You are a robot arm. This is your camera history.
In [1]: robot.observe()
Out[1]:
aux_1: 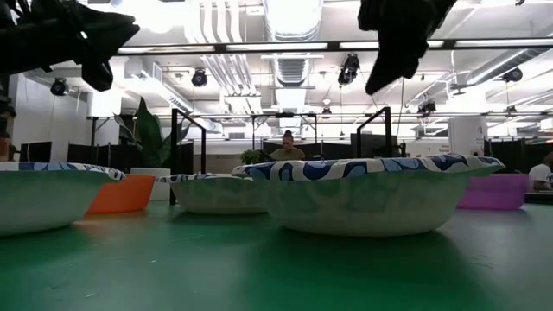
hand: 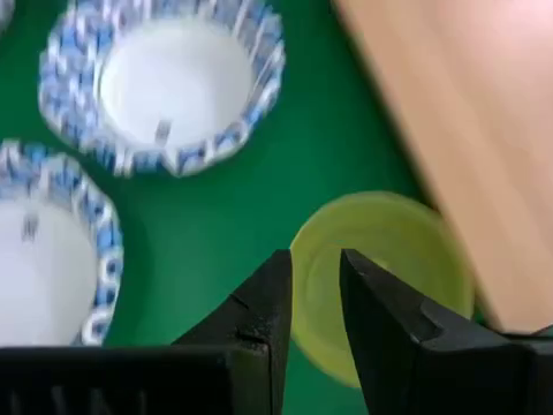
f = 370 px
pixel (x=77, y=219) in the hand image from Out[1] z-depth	0.28 m
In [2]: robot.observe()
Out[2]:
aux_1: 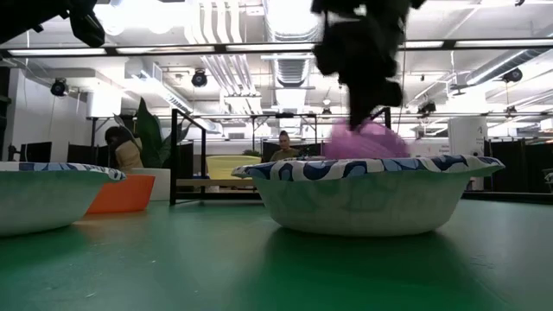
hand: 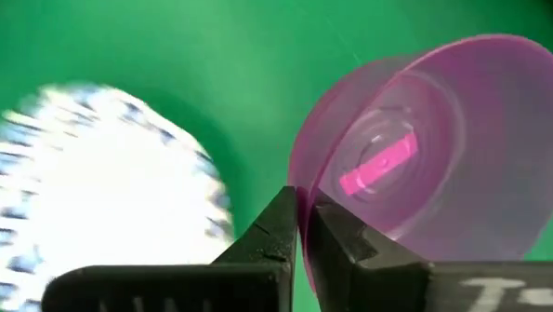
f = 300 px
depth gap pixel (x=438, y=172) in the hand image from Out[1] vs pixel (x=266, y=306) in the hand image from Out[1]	0.19 m
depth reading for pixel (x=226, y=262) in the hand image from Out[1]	0.28 m
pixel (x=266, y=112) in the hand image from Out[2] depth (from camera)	0.22 m
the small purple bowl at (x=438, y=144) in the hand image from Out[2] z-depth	0.15 m
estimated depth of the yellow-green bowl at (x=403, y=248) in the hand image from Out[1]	0.27 m
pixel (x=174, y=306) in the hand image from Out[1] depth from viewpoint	0.28 m
